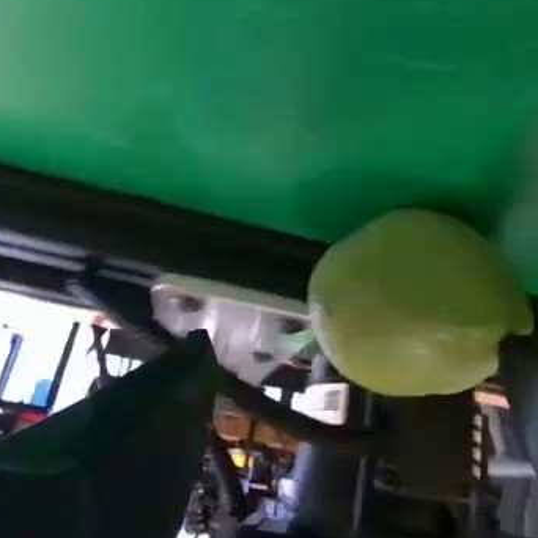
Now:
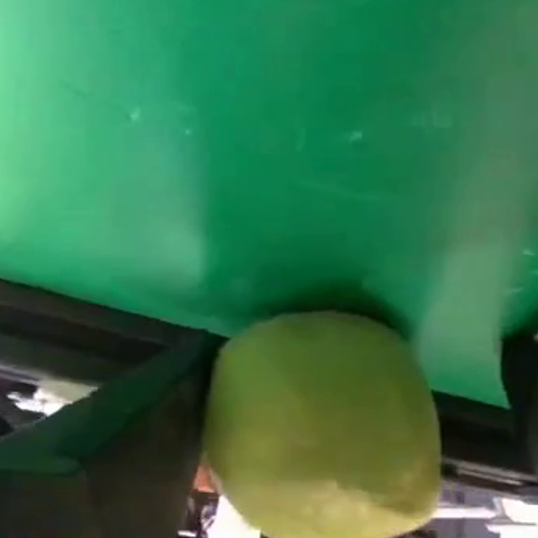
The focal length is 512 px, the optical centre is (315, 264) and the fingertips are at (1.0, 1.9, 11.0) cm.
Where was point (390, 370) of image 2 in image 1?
[460, 240]
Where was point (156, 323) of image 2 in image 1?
[267, 232]
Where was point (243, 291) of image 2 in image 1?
[342, 192]
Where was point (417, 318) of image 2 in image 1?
[501, 211]
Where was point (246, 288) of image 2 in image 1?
[345, 189]
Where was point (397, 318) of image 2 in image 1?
[473, 210]
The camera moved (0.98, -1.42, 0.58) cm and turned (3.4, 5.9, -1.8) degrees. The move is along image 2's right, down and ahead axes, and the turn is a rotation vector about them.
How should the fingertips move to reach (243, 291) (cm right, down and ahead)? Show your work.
Same point in image 1: (342, 192)
Lens distortion: small
With the camera's turn undone = (342, 192) rotated by (-3.4, -5.9, 1.8) degrees = (291, 223)
Disparity in y = 223 - 291 = -68 px
Pixels from centre = 223 - 264 = -41 px
Depth = (focal length * move down - pixels from centre * move ahead) / disparity = (512 * (-1.42) - (-41) * 0.58) / (-68) = (-727.04 - (-23.78)) / (-68) = -703.26 / (-68) = 10.3 cm
Right of the camera = (x - centre x) * depth / focal length = (243 - 315) * 10.3 / 512 = -1.4 cm
Down from the camera = (y - centre y) * depth / focal length = (291 - 264) * 10.3 / 512 = 0.5 cm
From the fingertips = (right, down, depth) - fingertips = (-1.4, 0.5, 10.3) - (1.0, 1.9, 11.0) = (-2.4, -1.4, -0.7) cm
Would the fingertips close on that exact spot? maybe
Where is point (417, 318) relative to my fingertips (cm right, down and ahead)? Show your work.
Same point in image 1: (501, 211)
Lens distortion: small
With the camera's turn undone = (501, 211) rotated by (-3.4, -5.9, 1.8) degrees = (444, 248)
Disparity in y = 248 - 318 = -70 px
Pixels from centre = 248 - 264 = -16 px
Depth = (focal length * move down - pixels from centre * move ahead) / disparity = (512 * (-1.42) - (-16) * 0.58) / (-70) = (-727.04 - (-9.28)) / (-70) = -717.76 / (-70) = 10.3 cm
Right of the camera = (x - centre x) * depth / focal length = (417 - 315) * 10.3 / 512 = 2.1 cm
Down from the camera = (y - centre y) * depth / focal length = (318 - 264) * 10.3 / 512 = 1.1 cm
From the fingertips = (right, down, depth) - fingertips = (2.1, 1.1, 10.3) - (1.0, 1.9, 11.0) = (1.1, -0.8, -0.7) cm
Would the fingertips close on that exact spot? yes
